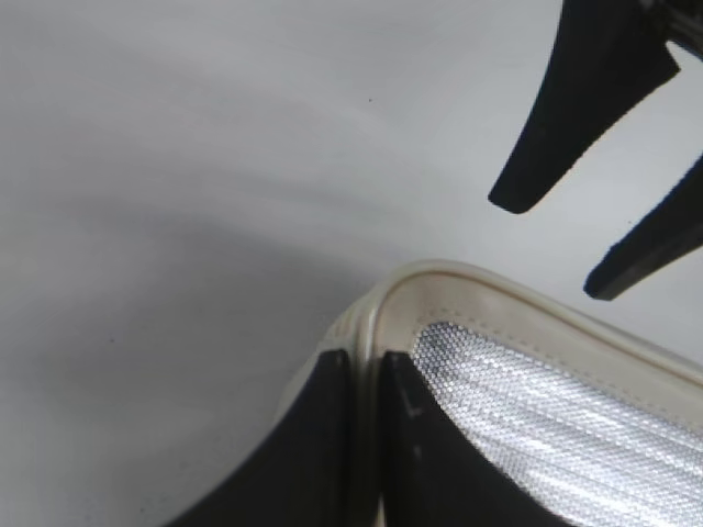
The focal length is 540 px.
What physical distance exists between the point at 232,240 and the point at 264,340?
51 millimetres

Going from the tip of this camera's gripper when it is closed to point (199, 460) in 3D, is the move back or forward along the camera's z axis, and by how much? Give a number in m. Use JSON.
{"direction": "forward", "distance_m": 0.109}

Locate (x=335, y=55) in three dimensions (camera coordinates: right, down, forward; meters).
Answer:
(-0.009, -0.105, 0.300)

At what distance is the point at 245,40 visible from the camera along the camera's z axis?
29.5 centimetres

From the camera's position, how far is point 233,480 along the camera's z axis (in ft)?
0.238

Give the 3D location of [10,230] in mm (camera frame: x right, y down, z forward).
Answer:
(-154, -7, 246)

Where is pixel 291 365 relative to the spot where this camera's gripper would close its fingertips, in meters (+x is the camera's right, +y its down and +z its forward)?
(-0.030, 0.019, 0.126)

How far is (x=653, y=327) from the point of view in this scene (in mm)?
278

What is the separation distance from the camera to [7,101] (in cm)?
26.4

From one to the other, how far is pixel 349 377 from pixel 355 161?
0.186m

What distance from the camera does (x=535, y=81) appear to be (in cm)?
31.5

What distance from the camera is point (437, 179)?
0.938 feet

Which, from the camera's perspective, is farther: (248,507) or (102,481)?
(102,481)

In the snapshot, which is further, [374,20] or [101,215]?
[374,20]

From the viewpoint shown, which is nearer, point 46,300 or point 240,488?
point 240,488

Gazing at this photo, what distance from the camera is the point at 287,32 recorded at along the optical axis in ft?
0.984

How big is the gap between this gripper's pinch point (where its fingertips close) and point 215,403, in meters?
0.136

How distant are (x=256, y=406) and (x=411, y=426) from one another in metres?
0.166

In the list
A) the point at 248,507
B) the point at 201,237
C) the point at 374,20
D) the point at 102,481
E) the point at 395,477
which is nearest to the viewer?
the point at 248,507

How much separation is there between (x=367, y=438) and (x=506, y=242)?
0.195 meters

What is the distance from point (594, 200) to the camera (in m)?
0.296

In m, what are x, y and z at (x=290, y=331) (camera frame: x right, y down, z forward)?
(-0.028, 0.040, 0.250)

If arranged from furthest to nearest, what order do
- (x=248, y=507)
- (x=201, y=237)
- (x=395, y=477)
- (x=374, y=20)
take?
(x=374, y=20) > (x=201, y=237) > (x=395, y=477) > (x=248, y=507)

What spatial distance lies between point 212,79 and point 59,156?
0.083 meters

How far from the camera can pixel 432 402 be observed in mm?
94

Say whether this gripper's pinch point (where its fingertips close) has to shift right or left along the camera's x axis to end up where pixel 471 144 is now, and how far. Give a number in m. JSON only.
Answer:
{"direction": "right", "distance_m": 0.063}

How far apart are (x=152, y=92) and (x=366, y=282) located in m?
0.146
